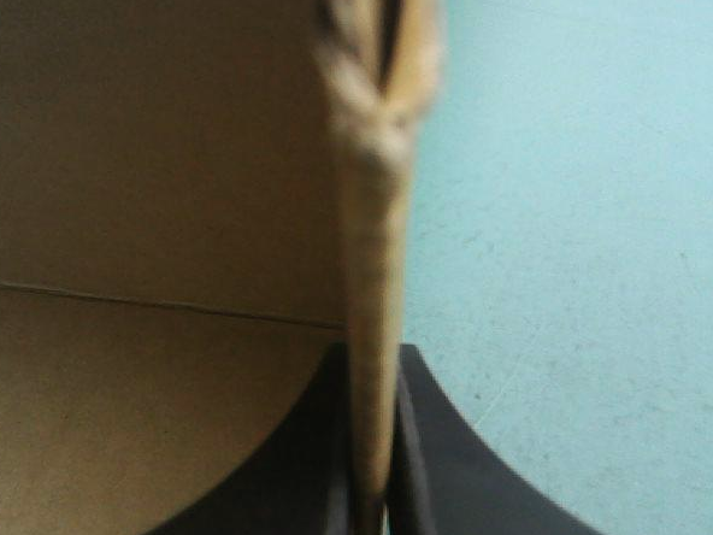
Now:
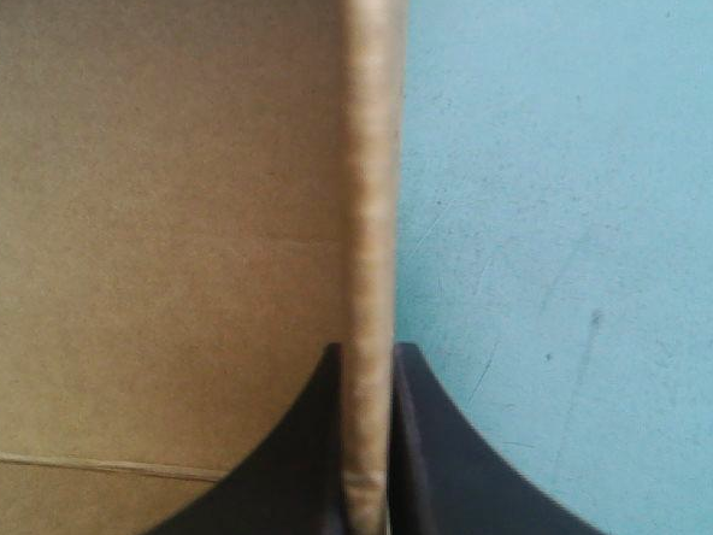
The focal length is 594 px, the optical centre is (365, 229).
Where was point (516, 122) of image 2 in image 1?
[572, 273]
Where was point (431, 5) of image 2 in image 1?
[444, 126]
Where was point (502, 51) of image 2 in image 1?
[543, 183]
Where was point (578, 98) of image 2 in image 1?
[660, 247]
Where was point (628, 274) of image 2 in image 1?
out of view
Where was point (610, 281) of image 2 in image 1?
out of view
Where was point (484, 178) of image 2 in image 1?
[532, 352]
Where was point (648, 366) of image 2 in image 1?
out of view
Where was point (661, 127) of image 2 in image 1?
out of view
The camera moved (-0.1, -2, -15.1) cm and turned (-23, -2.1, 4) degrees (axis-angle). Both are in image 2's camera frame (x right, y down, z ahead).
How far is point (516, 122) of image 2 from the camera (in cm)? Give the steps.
In image 1: (572, 273)
Lens distortion: small
With the camera's turn undone = (572, 273) rotated by (23, 2.1, -4) degrees = (604, 9)
Shift in y = 9 - 122 = -113 px
Pixels from centre = 9 - 229 = -220 px
Depth = (focal length · move down - pixels from centre · move ahead) / shift = (594 · (-2) - (-220) · (-15.1)) / (-113) = (-1188 - 3322) / (-113) = -4510 / (-113) = 39.9 cm
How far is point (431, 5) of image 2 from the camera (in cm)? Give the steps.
In image 1: (444, 126)
Lens distortion: small
With the camera's turn undone = (444, 126) rotated by (23, 2.1, -4) degrees = (464, -163)
Shift in y = -163 - 5 = -168 px
Pixels from centre = -163 - 229 = -392 px
Depth = (focal length · move down - pixels from centre · move ahead) / shift = (594 · (-2) - (-392) · (-15.1)) / (-168) = (-1188 - 5919.2) / (-168) = -7107.2 / (-168) = 42.3 cm
